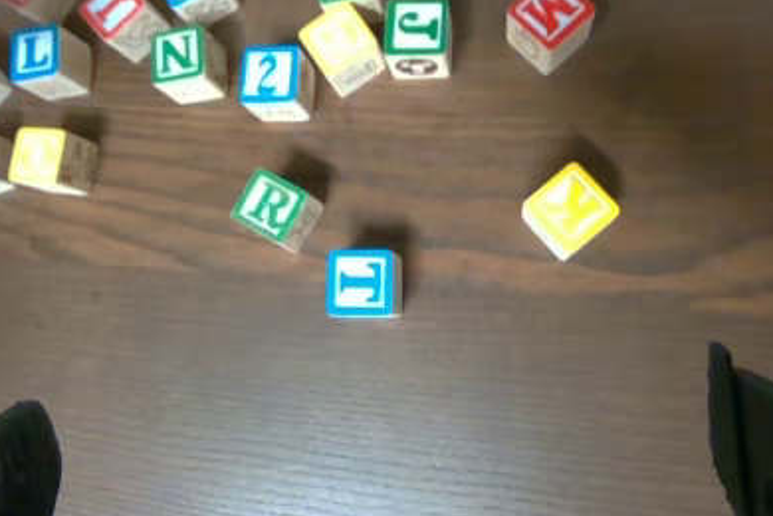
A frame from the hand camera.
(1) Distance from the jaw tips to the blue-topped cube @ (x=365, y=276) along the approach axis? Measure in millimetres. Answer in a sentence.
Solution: The forward distance from the fingertips along the gripper's pointing direction to the blue-topped cube @ (x=365, y=276) is 181 mm.
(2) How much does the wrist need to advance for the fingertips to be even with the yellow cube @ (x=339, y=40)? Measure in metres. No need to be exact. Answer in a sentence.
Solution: The remaining forward travel before the fingers are even with the yellow cube @ (x=339, y=40) is 0.25 m.
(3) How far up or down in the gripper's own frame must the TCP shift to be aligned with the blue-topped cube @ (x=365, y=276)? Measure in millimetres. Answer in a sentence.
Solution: The up/down offset of the blue-topped cube @ (x=365, y=276) from the tool axis, in the end effector's frame, is 79 mm down.
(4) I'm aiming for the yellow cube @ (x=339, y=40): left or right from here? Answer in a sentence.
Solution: Relative to the gripper, the yellow cube @ (x=339, y=40) is on the left.
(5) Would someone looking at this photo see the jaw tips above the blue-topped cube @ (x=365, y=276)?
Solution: No.
